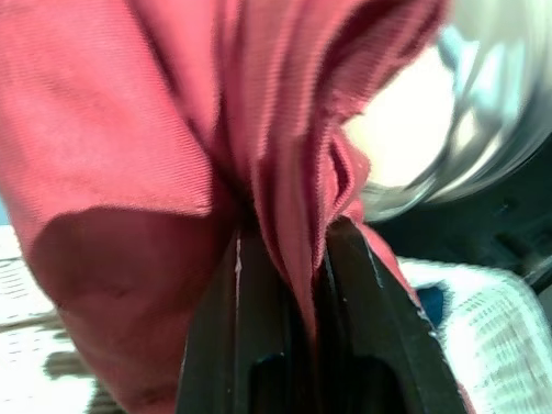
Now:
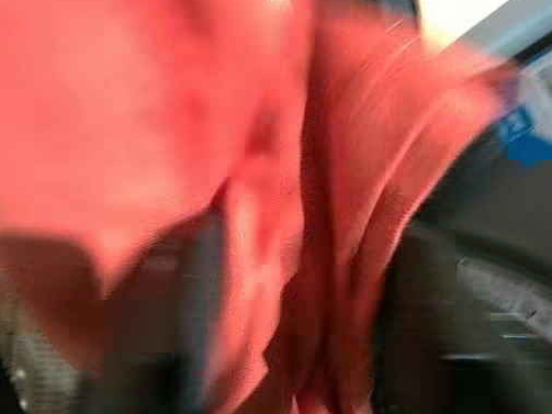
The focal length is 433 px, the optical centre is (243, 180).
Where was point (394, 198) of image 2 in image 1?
moved
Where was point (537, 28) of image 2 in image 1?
out of view
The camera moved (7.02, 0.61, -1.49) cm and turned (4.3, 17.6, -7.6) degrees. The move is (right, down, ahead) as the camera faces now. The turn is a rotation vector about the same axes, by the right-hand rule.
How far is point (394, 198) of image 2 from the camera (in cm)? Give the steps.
In image 1: it moved, so can't triangulate
Estimated depth ≈ 7.8 cm
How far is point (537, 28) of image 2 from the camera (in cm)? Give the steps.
In image 1: out of view, so can't triangulate
Estimated depth ≈ 25.5 cm
